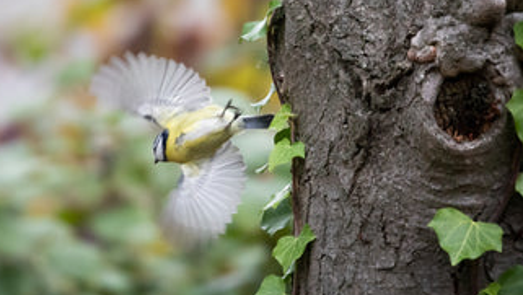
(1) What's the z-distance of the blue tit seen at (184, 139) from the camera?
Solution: ~73.5 cm
